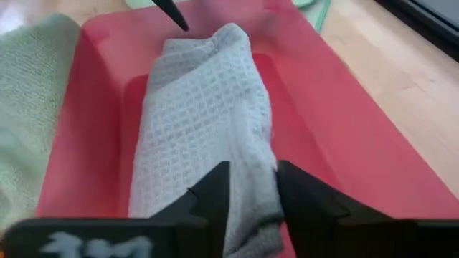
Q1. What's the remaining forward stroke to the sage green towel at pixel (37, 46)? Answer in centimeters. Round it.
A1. 5cm.

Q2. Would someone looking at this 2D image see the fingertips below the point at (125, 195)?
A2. No.

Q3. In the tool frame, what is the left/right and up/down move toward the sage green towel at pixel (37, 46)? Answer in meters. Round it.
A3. Left: 0.13m; up: 0.05m.

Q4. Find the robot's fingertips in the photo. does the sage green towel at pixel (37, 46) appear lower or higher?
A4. Higher.

